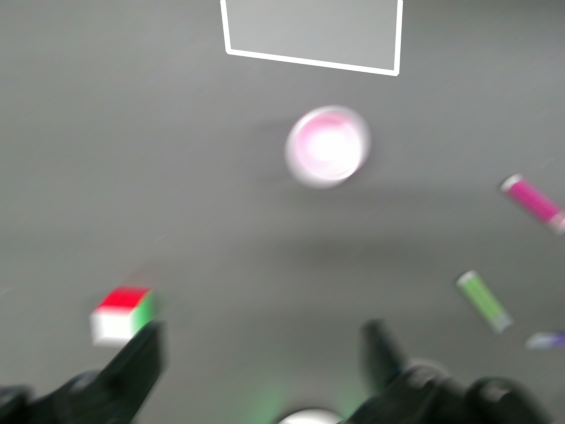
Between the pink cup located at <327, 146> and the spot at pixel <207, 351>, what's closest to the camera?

Should be the pink cup located at <327, 146>.

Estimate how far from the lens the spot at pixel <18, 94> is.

48.7 cm or so.

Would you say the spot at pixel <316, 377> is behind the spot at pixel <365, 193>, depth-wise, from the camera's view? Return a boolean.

True

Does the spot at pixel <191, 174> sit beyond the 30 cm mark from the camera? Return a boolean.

True

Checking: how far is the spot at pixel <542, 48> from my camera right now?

Estimated at 46.3 cm.

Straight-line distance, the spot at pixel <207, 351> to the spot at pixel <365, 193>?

About 40.0 cm, straight-line.

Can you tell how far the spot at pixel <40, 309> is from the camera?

It's roughly 60.1 cm from the lens.

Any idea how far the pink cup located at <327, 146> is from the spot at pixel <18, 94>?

That's roughly 45.0 cm.

